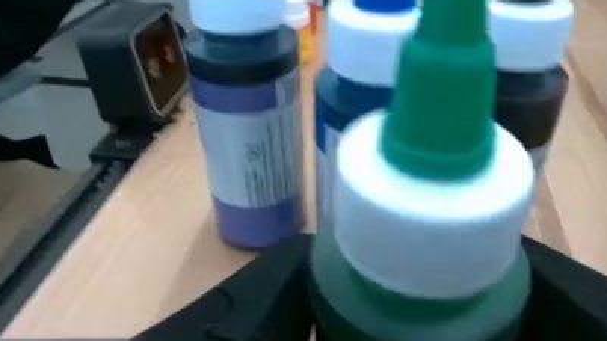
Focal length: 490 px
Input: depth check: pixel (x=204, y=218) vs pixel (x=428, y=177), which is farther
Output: pixel (x=204, y=218)
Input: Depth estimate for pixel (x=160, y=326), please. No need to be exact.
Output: 7 centimeters
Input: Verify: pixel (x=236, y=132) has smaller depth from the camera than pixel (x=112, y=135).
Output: yes
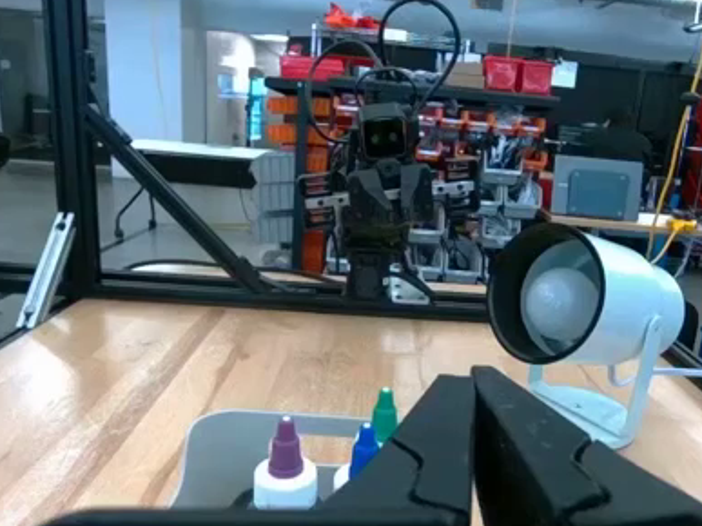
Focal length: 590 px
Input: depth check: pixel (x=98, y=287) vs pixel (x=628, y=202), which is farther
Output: pixel (x=628, y=202)
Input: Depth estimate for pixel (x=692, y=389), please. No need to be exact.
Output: 59 centimeters
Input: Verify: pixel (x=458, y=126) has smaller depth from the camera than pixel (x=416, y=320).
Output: no
